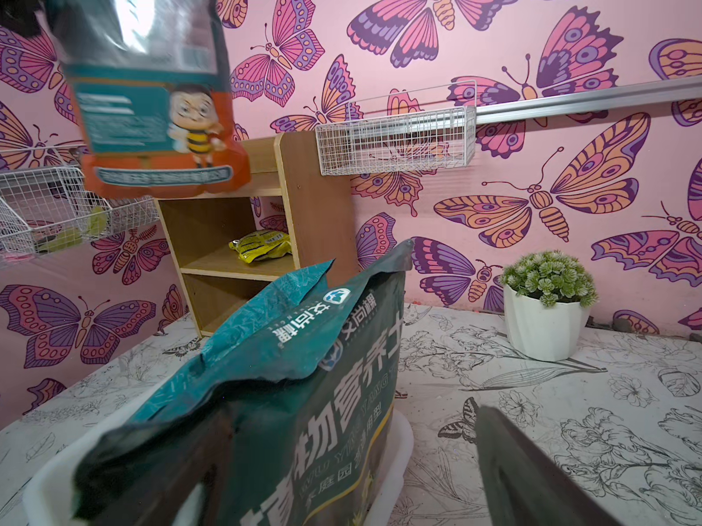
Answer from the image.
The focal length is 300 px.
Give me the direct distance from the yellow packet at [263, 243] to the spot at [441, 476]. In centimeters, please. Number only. 47.4
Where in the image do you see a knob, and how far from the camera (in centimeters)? Not in this picture.
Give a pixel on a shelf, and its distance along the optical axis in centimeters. [310, 205], 54.2 centimetres
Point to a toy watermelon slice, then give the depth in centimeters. Not found.
